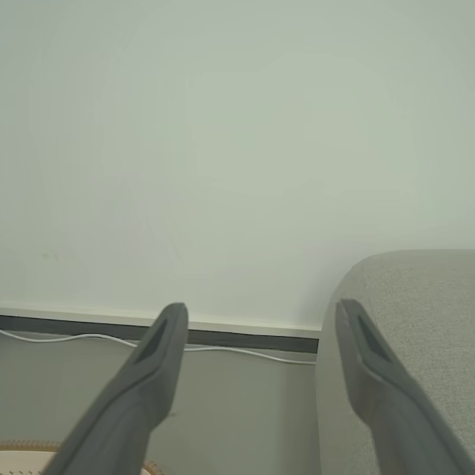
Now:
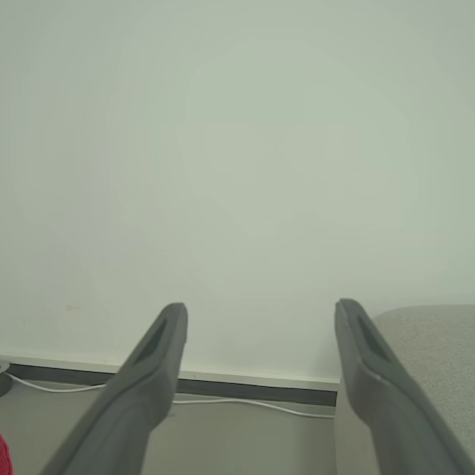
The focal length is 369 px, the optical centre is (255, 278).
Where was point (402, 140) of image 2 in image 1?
[393, 73]
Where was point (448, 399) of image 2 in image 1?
[427, 338]
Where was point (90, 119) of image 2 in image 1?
[54, 45]
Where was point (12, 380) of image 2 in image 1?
out of view
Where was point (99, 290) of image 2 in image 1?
[75, 237]
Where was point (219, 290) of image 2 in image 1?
[201, 236]
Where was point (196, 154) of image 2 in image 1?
[172, 87]
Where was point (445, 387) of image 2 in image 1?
[425, 327]
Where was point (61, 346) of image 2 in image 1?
[40, 296]
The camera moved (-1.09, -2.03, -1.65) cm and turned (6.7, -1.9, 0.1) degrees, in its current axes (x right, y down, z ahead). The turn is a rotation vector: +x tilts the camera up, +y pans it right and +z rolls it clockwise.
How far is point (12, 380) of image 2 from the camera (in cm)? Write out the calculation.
In image 1: out of view, so can't triangulate
Depth ≈ 88.5 cm
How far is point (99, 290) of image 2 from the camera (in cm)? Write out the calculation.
In image 1: (75, 237)
Lens distortion: small
With the camera's turn undone = (75, 237) rotated by (-6.7, 1.9, -0.1) degrees = (91, 281)
Disparity in y = 281 - 290 = -9 px, too small to triangulate
Depth ≈ 77.8 cm
